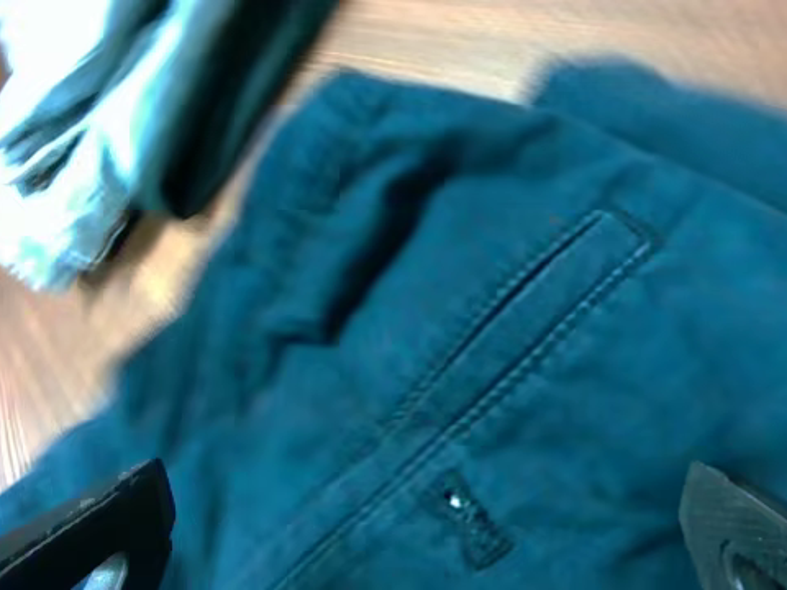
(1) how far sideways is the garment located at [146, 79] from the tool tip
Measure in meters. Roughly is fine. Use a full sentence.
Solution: The horizontal offset in the image from the tool tip to the garment located at [146, 79] is 0.16 meters left.
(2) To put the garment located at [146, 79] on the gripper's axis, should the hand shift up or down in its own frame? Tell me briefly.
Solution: It's up.
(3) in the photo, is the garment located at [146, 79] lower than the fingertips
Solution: No.
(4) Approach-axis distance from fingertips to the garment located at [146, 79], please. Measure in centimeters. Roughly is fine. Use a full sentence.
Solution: To be level with the garment located at [146, 79], the gripper must still advance 23 centimeters.
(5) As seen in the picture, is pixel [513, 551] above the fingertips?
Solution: No.
